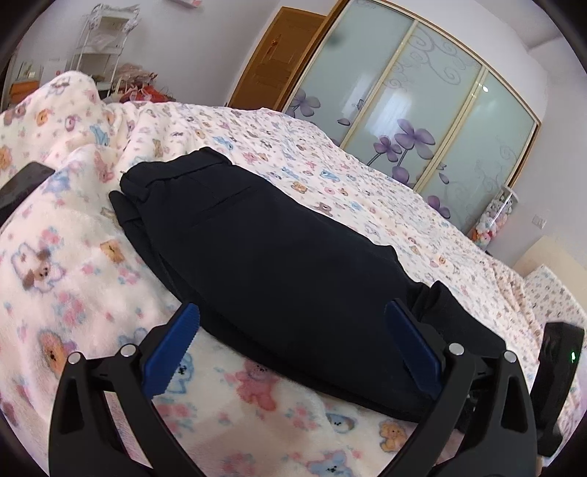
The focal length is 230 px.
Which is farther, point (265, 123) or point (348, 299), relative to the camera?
point (265, 123)

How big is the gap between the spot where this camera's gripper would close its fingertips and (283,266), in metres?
0.069

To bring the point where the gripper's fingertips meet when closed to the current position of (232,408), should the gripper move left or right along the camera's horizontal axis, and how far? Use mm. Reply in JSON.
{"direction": "left", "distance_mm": 33}

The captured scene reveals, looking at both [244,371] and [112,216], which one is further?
[112,216]

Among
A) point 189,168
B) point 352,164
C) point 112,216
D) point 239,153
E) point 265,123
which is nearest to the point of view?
point 112,216

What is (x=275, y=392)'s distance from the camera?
0.117m

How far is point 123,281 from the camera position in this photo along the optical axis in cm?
11.7

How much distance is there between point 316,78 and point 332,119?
0.484 meters

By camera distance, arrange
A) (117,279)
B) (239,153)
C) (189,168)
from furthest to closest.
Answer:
(239,153) → (189,168) → (117,279)

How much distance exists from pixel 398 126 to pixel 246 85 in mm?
2114

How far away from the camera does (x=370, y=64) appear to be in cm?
161.3

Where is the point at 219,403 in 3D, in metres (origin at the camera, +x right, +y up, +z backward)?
(-0.039, -0.088, -0.093)

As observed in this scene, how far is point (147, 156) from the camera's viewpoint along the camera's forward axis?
23.2 centimetres

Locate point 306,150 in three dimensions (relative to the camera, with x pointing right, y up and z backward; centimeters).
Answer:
(4.6, 29.6, -71.2)

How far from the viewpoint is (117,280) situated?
11.3 cm

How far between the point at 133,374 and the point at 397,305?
113mm

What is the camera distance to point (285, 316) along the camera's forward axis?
16.1 cm

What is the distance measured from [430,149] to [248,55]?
2660 mm

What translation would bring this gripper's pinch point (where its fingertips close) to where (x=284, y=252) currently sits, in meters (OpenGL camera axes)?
(-0.008, 0.023, -0.082)

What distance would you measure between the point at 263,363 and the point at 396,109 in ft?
7.601

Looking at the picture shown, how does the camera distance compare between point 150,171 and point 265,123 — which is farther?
point 265,123

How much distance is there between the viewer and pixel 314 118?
2.059m

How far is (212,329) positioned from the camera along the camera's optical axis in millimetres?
137

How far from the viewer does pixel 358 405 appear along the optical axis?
0.132 metres

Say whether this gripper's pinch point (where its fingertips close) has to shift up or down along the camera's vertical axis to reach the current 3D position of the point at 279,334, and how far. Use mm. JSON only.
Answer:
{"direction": "down", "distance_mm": 30}

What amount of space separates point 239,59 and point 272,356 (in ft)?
11.221

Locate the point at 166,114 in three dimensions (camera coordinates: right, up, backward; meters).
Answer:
(-0.247, 0.245, -0.340)
